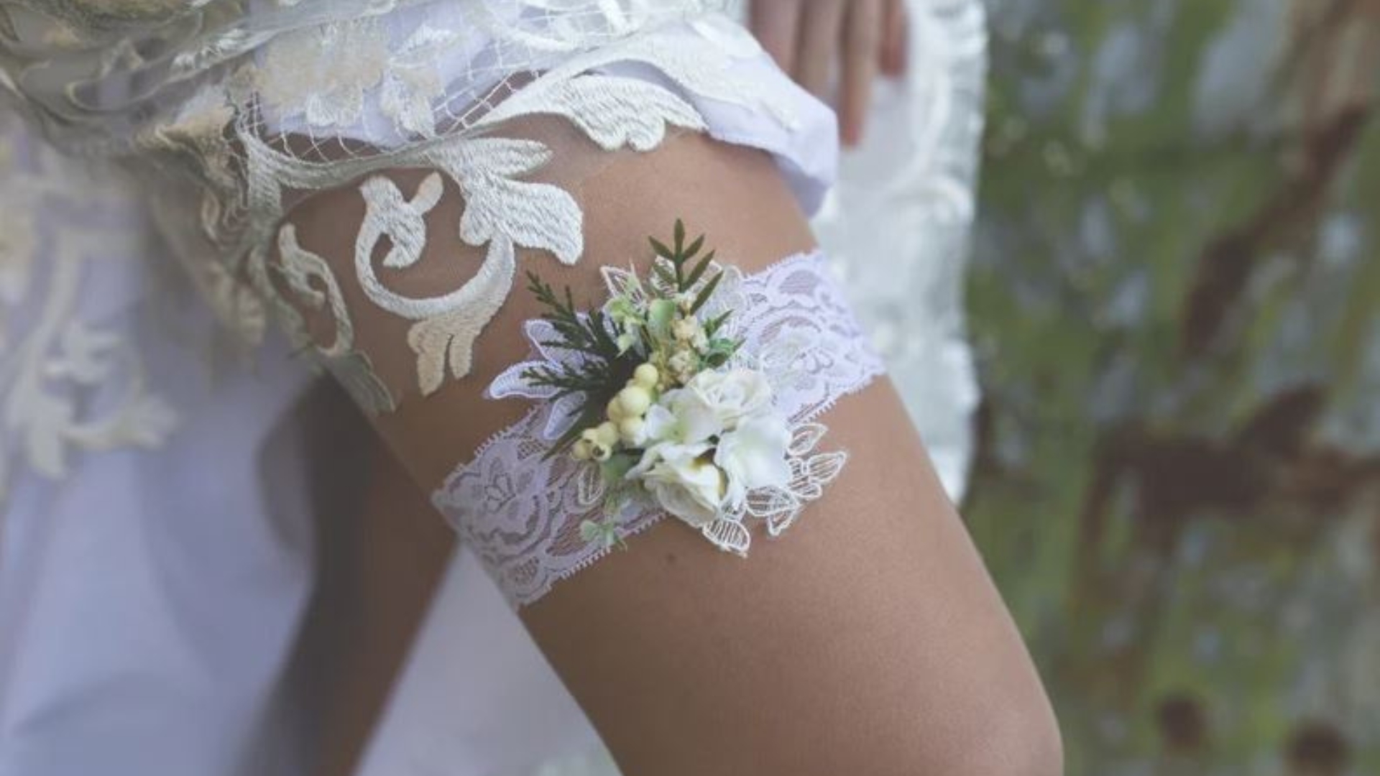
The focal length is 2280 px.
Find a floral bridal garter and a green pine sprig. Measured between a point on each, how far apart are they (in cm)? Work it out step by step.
Floral bridal garter: pixel (660, 413), depth: about 80.0 cm
Green pine sprig: pixel (686, 265), depth: about 82.9 cm
Gap across the image: about 5.4 cm
Depth gap = 82.9 - 80.0 = 2.9 cm
Straight-line distance = sqrt(gap across the image^2 + depth gap^2) = sqrt(5.4^2 + 2.9^2) = 6.1 cm
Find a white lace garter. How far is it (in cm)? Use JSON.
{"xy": [560, 488], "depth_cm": 82.7}
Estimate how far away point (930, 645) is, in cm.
83.6
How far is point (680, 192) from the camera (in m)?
0.838
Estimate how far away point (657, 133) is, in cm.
83.8
